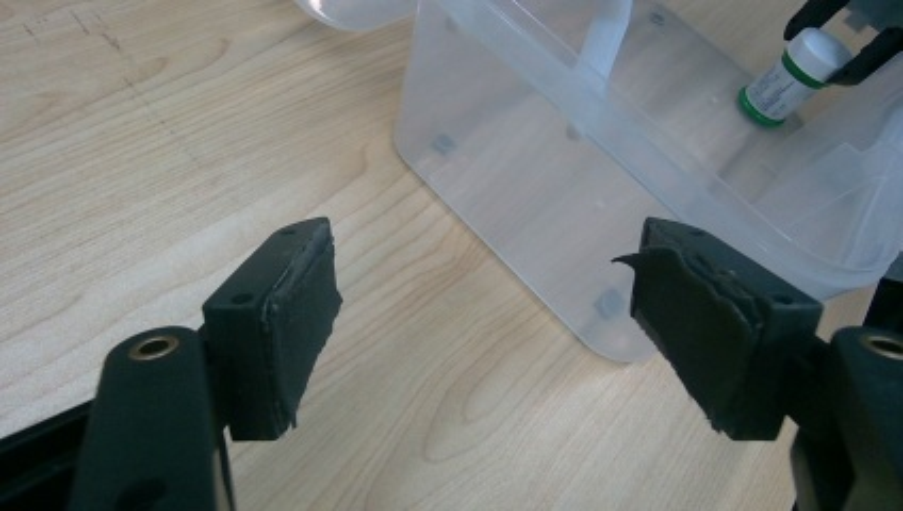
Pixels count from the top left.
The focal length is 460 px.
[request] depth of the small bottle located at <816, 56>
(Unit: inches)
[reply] 12
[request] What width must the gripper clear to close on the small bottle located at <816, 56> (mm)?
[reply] 30
